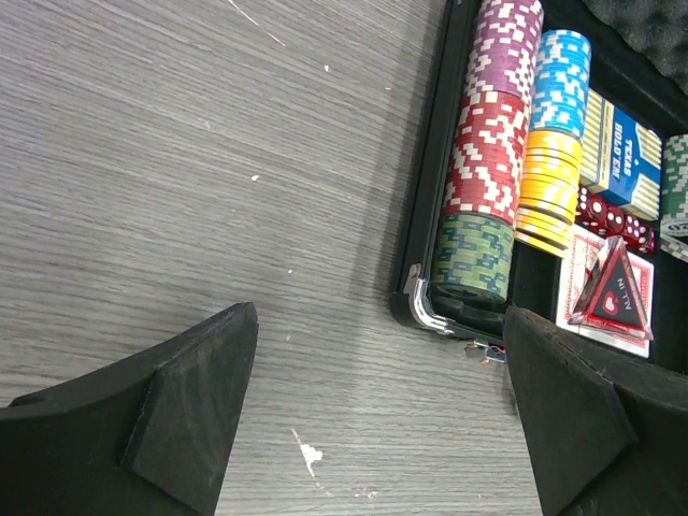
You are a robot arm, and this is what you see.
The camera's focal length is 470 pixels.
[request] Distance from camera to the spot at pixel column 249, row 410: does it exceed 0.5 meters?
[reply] no
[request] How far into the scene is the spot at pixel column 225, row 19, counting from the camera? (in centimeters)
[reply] Estimated at 22.1 centimeters.
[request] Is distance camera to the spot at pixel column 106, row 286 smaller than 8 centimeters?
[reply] no
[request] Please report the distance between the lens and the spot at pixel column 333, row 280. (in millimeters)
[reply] Roughly 227 millimeters from the viewpoint.
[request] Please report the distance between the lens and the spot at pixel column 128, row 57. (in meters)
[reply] The camera is 0.201 meters from the spot at pixel column 128, row 57.
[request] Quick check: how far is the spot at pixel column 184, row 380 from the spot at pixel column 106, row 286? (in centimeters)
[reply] Best guess: 10.5 centimeters.
